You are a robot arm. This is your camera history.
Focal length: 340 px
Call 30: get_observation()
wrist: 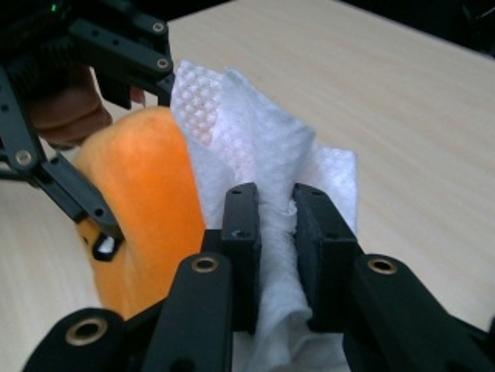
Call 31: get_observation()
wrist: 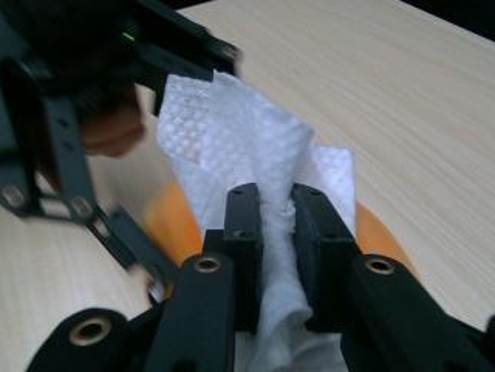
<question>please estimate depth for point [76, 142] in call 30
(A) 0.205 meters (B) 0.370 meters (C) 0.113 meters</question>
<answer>(A) 0.205 meters</answer>
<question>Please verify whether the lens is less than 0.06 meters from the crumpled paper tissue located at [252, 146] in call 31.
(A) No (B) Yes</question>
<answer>(A) No</answer>
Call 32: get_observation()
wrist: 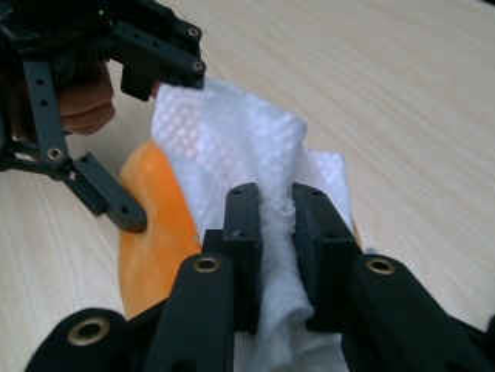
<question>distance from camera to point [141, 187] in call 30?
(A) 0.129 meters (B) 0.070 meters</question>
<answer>(A) 0.129 meters</answer>
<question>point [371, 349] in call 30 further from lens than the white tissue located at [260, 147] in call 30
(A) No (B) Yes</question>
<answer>(A) No</answer>
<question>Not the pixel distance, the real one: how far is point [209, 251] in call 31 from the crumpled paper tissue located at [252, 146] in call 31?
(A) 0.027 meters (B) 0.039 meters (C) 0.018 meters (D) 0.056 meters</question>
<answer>(D) 0.056 meters</answer>
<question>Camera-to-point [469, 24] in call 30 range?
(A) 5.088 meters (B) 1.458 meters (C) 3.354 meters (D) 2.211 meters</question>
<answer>(B) 1.458 meters</answer>
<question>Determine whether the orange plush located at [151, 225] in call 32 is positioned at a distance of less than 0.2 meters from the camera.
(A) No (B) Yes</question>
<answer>(B) Yes</answer>
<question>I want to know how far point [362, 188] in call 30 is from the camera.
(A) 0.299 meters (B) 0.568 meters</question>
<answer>(A) 0.299 meters</answer>
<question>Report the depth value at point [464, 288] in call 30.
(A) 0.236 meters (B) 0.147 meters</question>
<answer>(A) 0.236 meters</answer>
